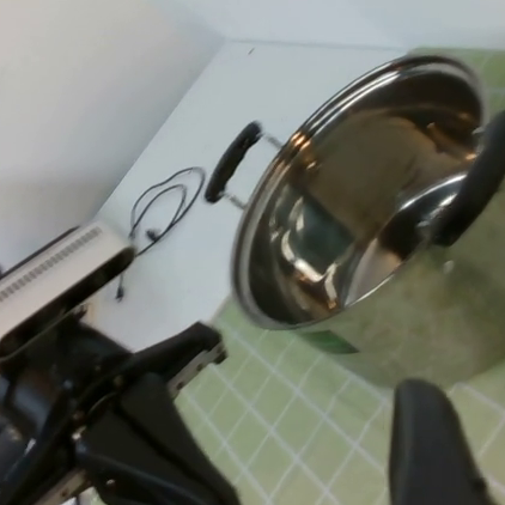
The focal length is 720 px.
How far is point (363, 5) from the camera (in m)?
0.818
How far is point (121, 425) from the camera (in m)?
0.337
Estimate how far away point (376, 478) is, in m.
0.510
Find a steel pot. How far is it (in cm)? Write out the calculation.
Location: (402, 239)
Edges: (331, 98), (456, 379)
Apparent size = sqrt((456 - 331)^2 + (379 - 98)^2) = 308 px
Actual size ≈ 24.9 cm
Depth = focal length * actual size / apparent size = 720 * 24.9 / 308 = 58.2 cm
